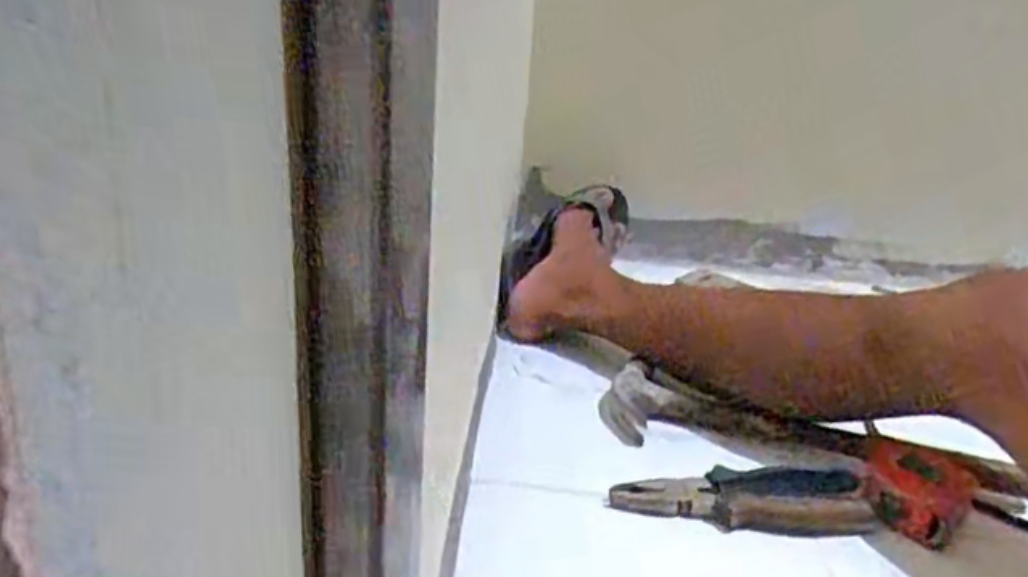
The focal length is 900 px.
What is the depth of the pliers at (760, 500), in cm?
67.2
